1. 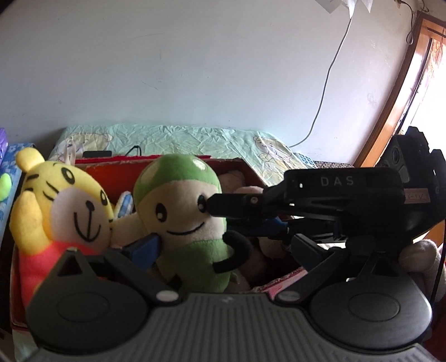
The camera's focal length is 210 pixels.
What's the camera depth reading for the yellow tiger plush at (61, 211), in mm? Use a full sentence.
The z-distance from the camera to the yellow tiger plush at (61, 211) is 125 millimeters.
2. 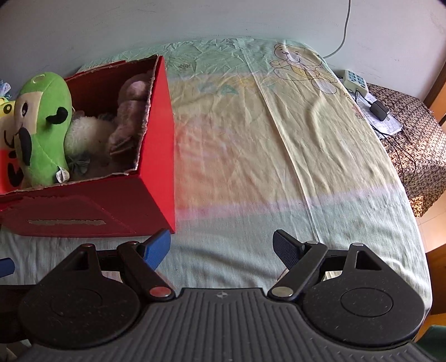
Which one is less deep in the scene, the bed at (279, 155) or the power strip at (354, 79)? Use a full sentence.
Of the bed at (279, 155) and the power strip at (354, 79), the one in front from the camera's view is the bed.
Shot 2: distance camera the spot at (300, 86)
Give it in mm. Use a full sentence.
The camera sees the spot at (300, 86) at a depth of 409 millimeters.
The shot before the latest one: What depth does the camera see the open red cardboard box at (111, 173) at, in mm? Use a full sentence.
Seen from the camera, the open red cardboard box at (111, 173) lies at a depth of 227 millimeters.
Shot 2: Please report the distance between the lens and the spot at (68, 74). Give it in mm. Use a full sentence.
From the lens, the spot at (68, 74) is about 537 millimeters away.
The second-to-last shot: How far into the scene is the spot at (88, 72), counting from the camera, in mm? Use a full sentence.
The spot at (88, 72) has a depth from the camera of 418 millimeters.
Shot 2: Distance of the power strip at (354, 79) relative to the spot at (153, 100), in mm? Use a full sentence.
The spot at (153, 100) and the power strip at (354, 79) sit about 761 millimeters from each other.
